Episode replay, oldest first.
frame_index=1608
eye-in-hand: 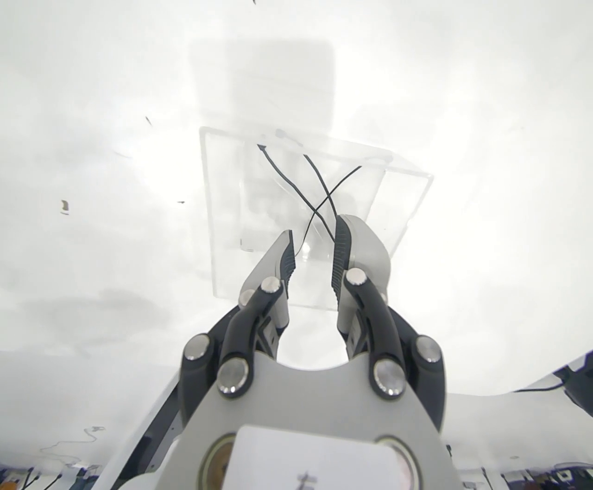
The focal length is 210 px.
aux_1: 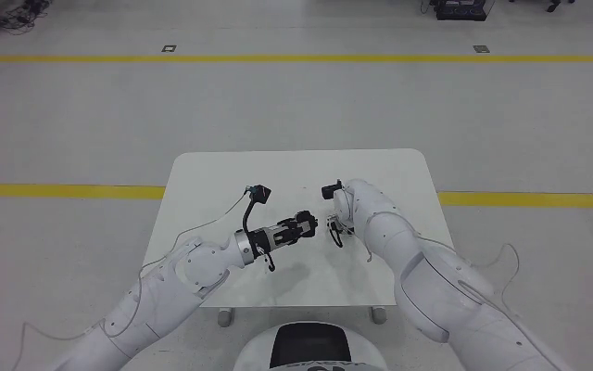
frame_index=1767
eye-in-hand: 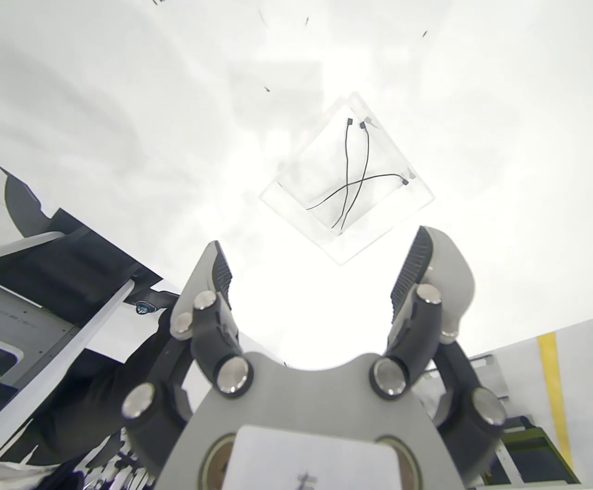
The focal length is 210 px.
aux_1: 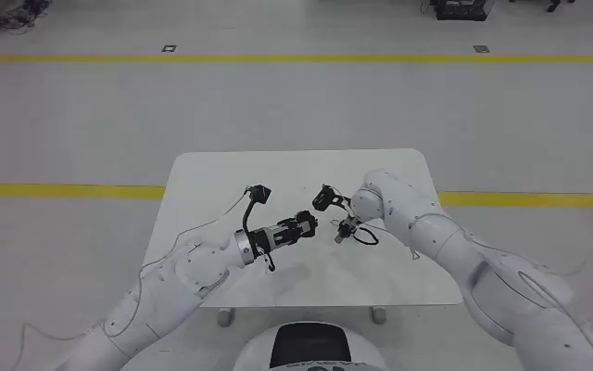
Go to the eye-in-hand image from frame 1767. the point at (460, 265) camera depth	79 millimetres
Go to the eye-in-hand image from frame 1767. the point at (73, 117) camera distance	165 millimetres
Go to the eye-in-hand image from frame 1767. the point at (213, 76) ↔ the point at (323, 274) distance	208 millimetres
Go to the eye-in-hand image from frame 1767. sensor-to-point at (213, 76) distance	150 millimetres
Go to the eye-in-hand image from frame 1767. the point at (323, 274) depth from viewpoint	246 millimetres
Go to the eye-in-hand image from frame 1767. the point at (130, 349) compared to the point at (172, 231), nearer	the point at (172, 231)
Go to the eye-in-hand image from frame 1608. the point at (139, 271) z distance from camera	170 millimetres
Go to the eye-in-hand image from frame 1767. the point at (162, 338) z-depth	784 millimetres
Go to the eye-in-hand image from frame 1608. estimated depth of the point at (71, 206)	138 millimetres
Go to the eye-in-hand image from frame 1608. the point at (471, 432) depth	2492 millimetres
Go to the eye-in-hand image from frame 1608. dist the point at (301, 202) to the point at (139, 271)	149 millimetres
